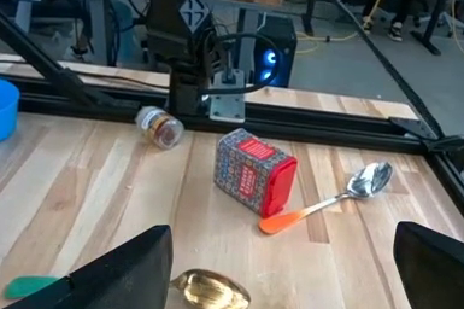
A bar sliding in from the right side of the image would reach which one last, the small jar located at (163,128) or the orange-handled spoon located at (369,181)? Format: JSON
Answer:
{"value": "the small jar"}
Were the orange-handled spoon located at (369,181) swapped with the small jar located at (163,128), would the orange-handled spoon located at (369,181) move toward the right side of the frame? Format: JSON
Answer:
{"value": "no"}
